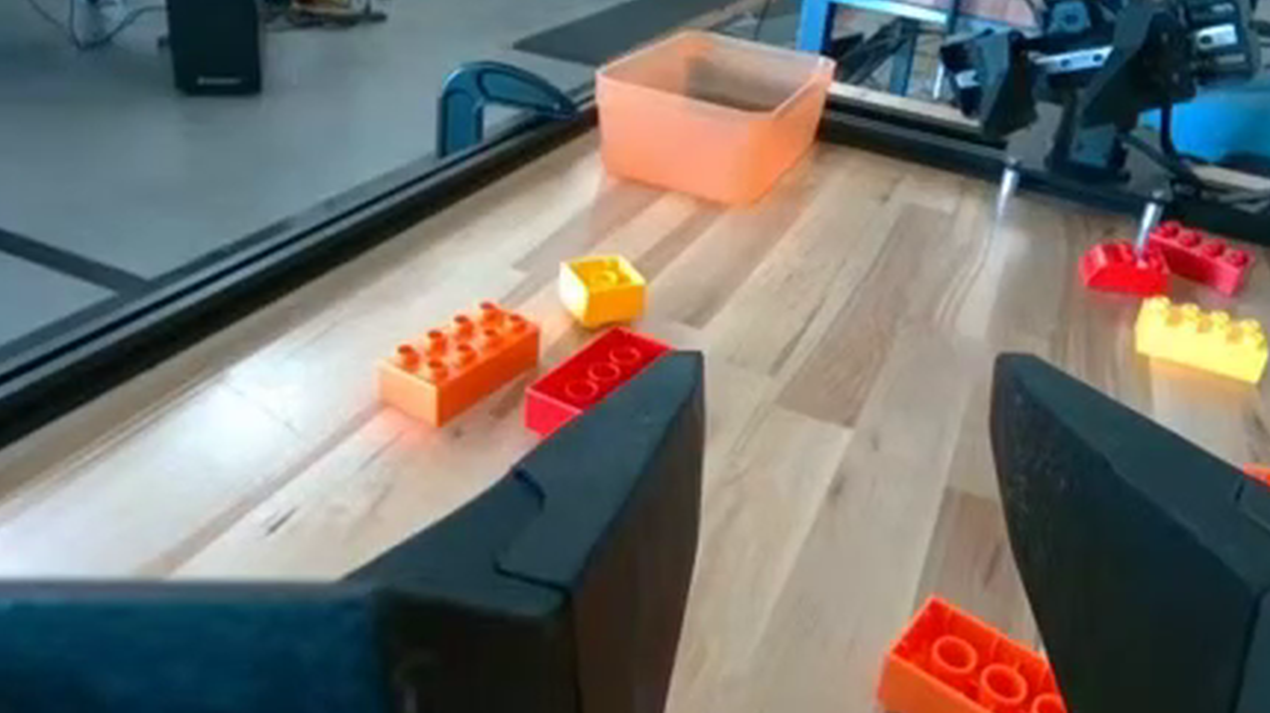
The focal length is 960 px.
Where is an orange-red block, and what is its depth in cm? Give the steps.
Pixel: (449, 369)
Endpoints: (389, 406), (522, 319)
Size in pixels = sqrt((522 - 389)**2 + (406 - 319)**2) = 159 px
Real size ~ 6.4 cm
Distance from the camera = focal length * real size / size in pixels = 960 * 6.4 / 159 = 38.6 cm
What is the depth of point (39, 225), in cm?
222.0
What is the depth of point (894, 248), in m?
0.603
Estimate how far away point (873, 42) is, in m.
2.128
